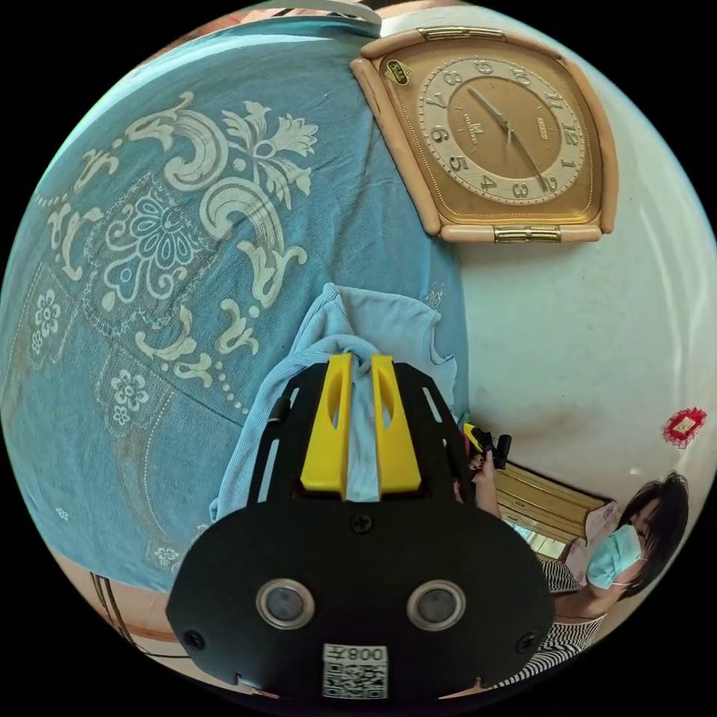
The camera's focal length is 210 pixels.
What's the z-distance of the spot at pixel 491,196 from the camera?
355 millimetres
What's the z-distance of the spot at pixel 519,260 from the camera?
552 millimetres
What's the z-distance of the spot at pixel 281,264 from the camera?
274 millimetres
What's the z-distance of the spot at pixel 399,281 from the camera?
480 millimetres
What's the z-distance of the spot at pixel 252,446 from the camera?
303 millimetres
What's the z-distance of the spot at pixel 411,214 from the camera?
431 millimetres
